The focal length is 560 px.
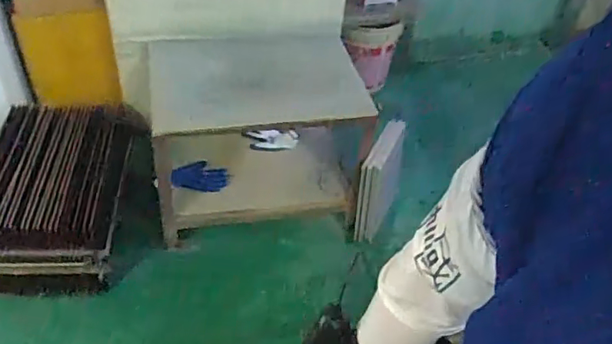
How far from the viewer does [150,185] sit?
177.6cm

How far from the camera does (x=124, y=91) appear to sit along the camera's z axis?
1.837 meters

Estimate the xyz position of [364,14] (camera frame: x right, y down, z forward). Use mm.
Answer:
(222, -602, 2157)

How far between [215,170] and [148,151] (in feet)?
0.713

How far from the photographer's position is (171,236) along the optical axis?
5.826 feet

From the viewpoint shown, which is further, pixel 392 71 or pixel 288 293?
pixel 392 71

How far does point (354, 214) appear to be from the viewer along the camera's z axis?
6.059 feet

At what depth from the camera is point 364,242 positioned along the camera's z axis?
1877 mm

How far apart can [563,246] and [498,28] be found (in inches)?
82.52

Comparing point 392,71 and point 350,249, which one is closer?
point 350,249

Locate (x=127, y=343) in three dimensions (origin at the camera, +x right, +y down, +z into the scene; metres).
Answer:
(-0.552, 0.530, 1.735)

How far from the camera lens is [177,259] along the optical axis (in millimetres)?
1815

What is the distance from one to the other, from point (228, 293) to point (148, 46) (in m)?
0.830

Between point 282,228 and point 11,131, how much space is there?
0.844 metres

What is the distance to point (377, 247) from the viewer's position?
1.910 metres

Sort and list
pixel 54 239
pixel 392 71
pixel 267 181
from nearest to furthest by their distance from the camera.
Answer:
pixel 54 239, pixel 267 181, pixel 392 71

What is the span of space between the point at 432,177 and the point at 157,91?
0.967 metres

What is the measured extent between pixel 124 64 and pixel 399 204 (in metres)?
1.017

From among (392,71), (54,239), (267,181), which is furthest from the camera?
(392,71)

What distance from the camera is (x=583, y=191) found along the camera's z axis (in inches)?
13.23

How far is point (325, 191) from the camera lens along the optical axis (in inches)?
70.62

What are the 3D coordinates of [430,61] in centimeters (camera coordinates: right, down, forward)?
(49.0, -43.3, 220.9)

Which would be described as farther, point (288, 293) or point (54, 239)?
point (288, 293)
